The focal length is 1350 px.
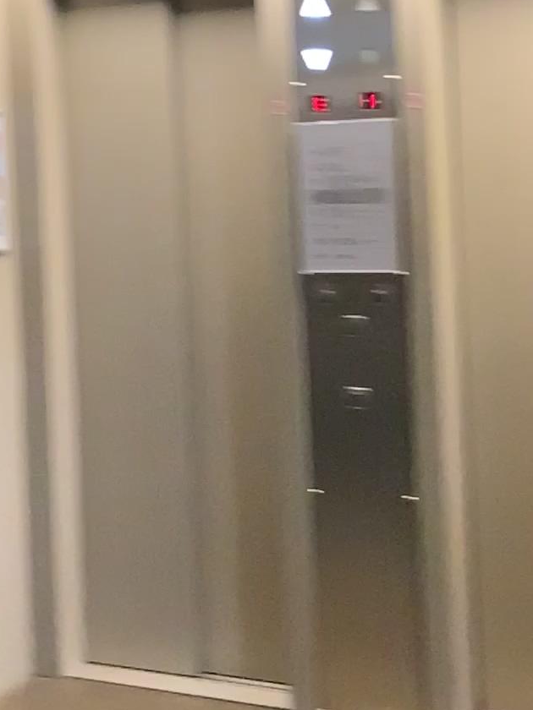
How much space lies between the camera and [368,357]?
12.3ft

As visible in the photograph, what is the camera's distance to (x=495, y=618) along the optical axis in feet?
12.7

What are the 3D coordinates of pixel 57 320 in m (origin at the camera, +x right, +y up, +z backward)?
(-0.66, 0.11, -4.34)

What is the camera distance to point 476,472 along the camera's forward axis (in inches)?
149

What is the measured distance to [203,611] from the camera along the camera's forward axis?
4329mm

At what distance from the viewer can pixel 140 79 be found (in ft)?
13.6

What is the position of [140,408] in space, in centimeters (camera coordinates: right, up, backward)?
(-39, -16, -429)

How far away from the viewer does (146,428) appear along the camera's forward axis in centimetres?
429

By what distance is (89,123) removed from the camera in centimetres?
424

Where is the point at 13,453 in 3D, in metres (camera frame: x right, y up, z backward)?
(-0.78, -0.30, -4.30)

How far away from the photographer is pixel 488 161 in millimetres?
3638

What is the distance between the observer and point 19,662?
4383mm
